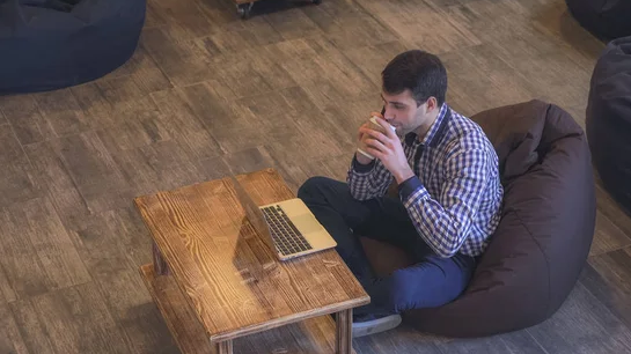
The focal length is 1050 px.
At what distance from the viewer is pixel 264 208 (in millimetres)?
2954

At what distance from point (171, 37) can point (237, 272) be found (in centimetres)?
220

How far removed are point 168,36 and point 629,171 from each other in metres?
2.14

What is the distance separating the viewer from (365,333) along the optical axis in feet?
10.0

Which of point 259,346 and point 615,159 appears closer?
point 259,346

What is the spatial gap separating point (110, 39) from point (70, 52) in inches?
7.3

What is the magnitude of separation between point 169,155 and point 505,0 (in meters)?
2.08

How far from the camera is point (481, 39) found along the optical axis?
4.78 metres

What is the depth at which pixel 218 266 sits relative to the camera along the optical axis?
274 cm

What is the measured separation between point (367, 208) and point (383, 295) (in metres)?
0.37

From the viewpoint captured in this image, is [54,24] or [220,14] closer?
[54,24]

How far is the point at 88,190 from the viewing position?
3.69m

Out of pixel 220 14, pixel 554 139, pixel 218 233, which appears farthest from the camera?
pixel 220 14

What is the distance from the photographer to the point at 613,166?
3673mm

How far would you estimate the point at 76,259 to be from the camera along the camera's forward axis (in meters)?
3.36

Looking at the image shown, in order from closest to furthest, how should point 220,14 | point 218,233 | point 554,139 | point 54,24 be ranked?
point 218,233
point 554,139
point 54,24
point 220,14

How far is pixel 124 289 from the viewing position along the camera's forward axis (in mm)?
3254

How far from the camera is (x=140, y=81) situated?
4.36 metres

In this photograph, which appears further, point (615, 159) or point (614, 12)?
point (614, 12)

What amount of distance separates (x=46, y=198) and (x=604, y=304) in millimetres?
1893

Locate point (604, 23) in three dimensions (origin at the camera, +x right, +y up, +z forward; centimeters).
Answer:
(130, 69, 473)

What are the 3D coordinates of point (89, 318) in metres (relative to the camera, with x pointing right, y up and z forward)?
(-0.67, -0.42, 3.14)

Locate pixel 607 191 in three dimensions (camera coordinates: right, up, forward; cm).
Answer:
(105, -5, 378)
